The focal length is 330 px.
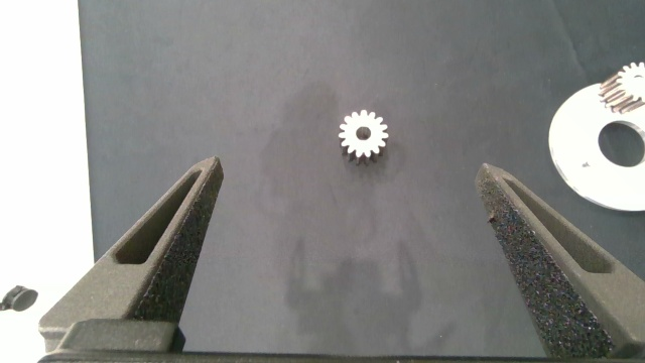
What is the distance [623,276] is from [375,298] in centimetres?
27.9

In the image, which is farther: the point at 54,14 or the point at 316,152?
the point at 54,14

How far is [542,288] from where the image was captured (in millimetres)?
86

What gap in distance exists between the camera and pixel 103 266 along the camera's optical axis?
7.3 centimetres

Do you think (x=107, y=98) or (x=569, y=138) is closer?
(x=569, y=138)

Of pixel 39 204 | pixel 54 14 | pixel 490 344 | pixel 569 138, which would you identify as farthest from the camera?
pixel 54 14

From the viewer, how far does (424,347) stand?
324mm

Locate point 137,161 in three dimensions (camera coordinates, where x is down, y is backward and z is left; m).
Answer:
(-0.023, -0.384, 0.218)

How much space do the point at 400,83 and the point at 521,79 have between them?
0.137m

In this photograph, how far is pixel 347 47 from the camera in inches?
15.50

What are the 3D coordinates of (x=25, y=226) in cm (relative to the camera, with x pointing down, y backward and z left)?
(5.3, -38.0, 34.8)

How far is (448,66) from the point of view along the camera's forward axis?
1.246ft

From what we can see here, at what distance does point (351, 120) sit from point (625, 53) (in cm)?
32.3

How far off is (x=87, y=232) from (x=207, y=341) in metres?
0.187

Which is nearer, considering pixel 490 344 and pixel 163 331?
pixel 163 331

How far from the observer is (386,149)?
365 mm

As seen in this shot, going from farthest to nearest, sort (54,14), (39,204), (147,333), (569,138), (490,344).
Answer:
(54,14), (39,204), (569,138), (490,344), (147,333)

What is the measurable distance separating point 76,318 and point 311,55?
377mm

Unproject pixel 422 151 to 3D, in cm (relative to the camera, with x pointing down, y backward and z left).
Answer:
(-3.3, -36.2, -11.1)

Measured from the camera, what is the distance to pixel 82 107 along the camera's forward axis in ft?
1.327

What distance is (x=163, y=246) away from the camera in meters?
0.080

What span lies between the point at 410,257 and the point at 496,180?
24.5 centimetres

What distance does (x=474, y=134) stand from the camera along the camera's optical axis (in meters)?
0.362
